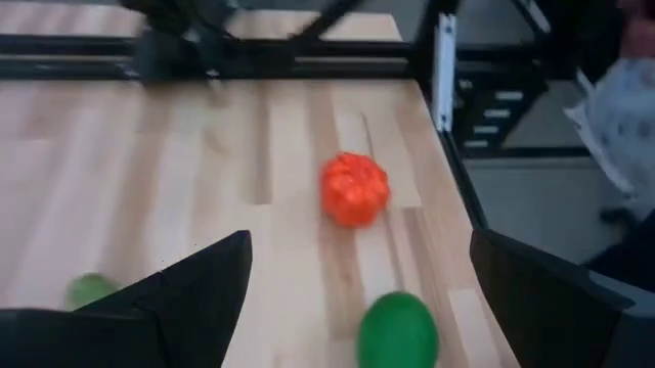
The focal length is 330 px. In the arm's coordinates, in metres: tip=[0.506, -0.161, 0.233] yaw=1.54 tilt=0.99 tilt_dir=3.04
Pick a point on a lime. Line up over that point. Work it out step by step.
Lime: at (397, 329)
Going straight down, the gripper lands at: (315, 363)
Error right in the image ~ 0.061 m
Error up in the image ~ 0.016 m
Image right, in the arm's axes = (cos(yaw), sin(yaw)) = (cos(1.54), sin(1.54)) = (0.031, 1.000)
Image up, in the arm's axes = (-sin(yaw), cos(yaw)) = (-1.000, 0.031)
Move = error right * image right + error up * image up = 0.061 * (0.031, 1.000) + 0.016 * (-1.000, 0.031) = (-0.014, 0.061) m
Target = tip + move = (0.506, -0.161) + (-0.014, 0.061) = (0.492, -0.100) m
Length of the move = sqrt((-0.014)**2 + 0.061**2) = 0.063 m
Already lined up (within 0.02 m)? 0.063 >= 0.02, so no
